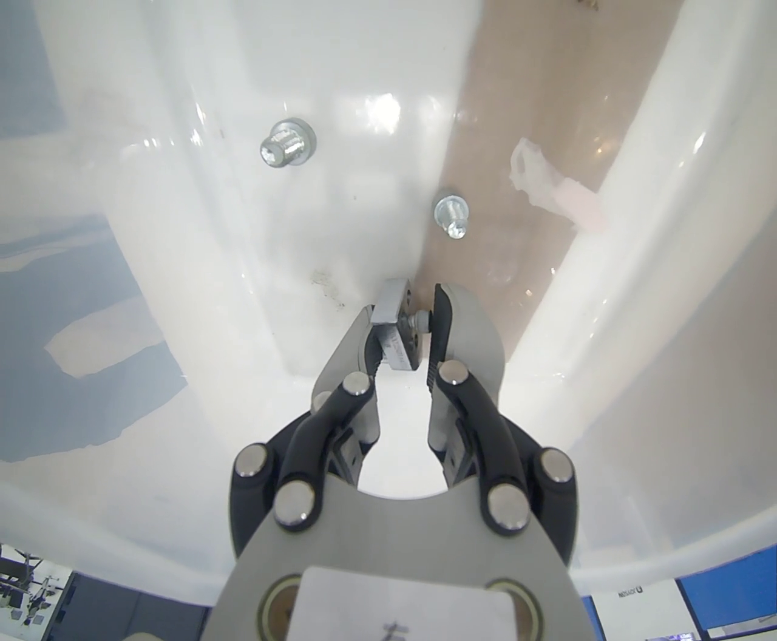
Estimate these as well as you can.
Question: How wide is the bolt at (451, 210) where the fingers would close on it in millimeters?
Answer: 12mm

